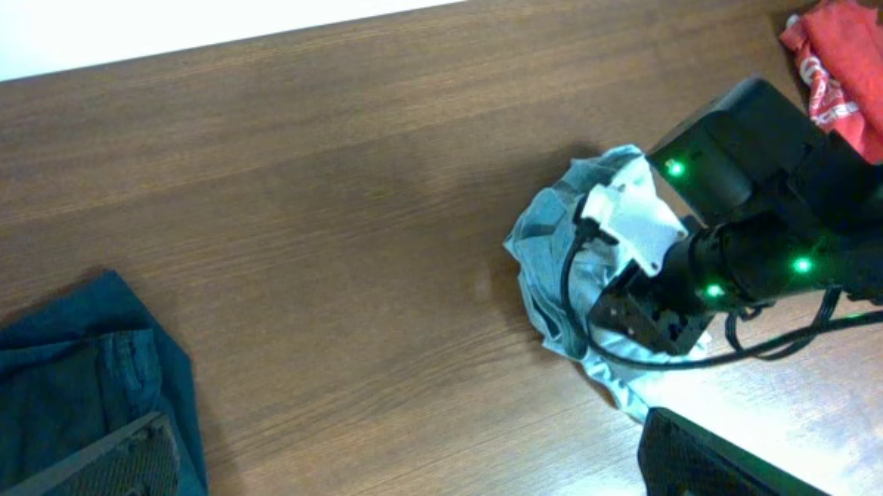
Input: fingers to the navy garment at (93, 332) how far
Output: I'd put it at 428mm.
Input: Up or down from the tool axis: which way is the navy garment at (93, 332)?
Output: Go down.
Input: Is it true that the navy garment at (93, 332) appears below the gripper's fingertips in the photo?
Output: No.
